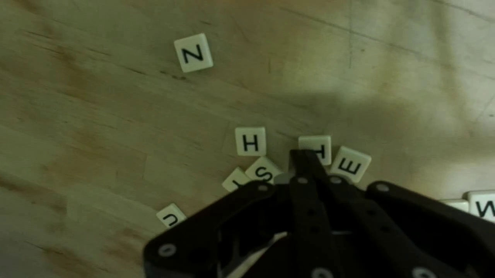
need width of the square letter tile at x=191, y=45
Use cm.
1.9 cm
distance camera the square letter tile at x=191, y=45
Use cm.
16.0 cm
